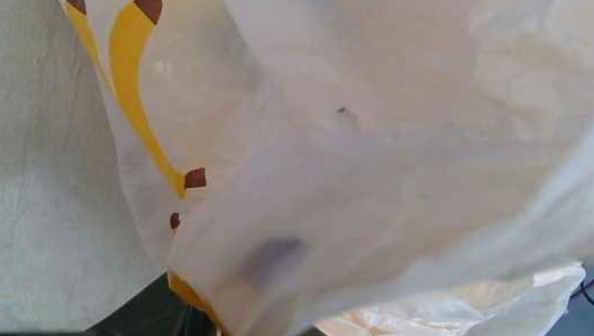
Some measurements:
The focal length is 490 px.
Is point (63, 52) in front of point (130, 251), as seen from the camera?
yes

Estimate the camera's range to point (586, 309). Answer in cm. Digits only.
59.6

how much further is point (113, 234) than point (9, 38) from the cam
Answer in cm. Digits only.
4.8

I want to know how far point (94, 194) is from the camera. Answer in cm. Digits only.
20.3

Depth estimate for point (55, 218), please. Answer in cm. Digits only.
19.4

